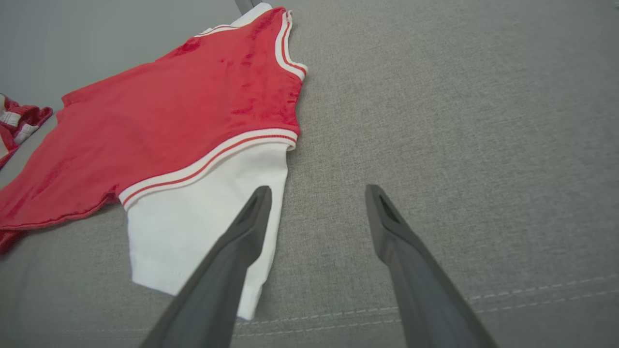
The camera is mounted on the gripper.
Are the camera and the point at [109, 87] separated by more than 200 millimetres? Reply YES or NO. YES.
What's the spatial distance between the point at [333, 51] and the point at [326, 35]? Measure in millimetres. 40 millimetres.
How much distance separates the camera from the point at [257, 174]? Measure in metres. 0.165 metres.
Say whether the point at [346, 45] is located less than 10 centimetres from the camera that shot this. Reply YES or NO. NO.
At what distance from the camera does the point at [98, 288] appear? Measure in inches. 7.0 inches.
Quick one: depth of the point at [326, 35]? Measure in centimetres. 25.5 centimetres.
